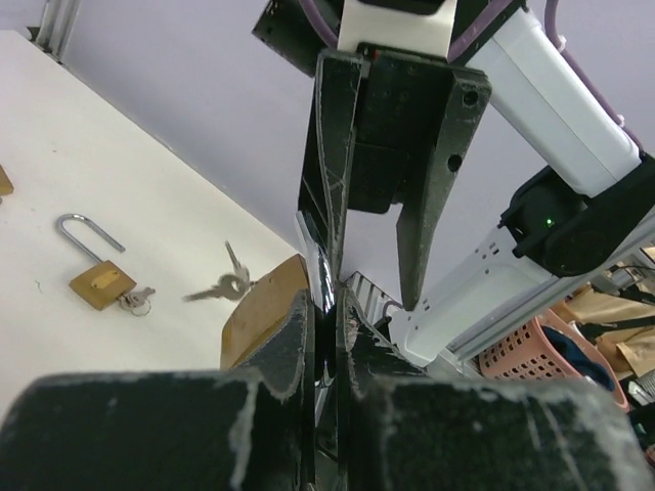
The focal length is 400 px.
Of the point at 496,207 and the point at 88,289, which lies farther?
the point at 496,207

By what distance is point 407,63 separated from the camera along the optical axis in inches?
7.93

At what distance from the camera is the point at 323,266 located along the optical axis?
13.2 centimetres

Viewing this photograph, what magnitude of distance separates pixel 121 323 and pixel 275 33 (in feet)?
1.190

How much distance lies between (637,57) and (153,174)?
77.9 cm

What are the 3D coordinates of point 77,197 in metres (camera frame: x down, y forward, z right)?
(-0.063, 0.528, -0.343)

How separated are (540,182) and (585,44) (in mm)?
363

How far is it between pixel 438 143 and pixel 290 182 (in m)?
0.601

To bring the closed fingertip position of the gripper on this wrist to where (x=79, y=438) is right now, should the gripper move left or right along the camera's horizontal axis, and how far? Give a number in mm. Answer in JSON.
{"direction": "left", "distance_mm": 18}

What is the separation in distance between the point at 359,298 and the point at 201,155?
426 mm

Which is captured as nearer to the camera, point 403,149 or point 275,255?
point 403,149

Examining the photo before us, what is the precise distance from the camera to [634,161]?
1.067ft

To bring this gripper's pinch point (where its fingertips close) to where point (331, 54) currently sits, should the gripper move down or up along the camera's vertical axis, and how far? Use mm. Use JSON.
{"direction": "up", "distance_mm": 111}

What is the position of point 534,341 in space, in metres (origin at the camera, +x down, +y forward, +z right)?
(0.199, 0.818, 0.414)

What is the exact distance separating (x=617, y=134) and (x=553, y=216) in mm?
86

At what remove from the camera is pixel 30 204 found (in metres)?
0.478

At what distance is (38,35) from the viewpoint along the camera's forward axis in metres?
0.721

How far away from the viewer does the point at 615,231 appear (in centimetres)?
35.4

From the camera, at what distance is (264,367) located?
0.258ft

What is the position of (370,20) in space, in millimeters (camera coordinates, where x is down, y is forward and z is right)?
(-116, 205, 19)

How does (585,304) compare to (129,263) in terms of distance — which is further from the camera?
(585,304)

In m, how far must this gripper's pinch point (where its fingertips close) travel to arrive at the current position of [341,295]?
0.019

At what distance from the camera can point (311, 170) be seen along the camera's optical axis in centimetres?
22.7

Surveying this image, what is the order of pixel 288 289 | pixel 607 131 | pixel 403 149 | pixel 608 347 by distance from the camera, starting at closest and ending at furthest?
1. pixel 288 289
2. pixel 403 149
3. pixel 607 131
4. pixel 608 347

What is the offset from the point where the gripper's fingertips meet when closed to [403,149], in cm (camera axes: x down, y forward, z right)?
(-7.5, 8.6, 4.3)

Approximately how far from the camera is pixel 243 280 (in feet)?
2.048

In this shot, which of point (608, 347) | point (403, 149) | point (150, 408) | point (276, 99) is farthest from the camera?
point (608, 347)
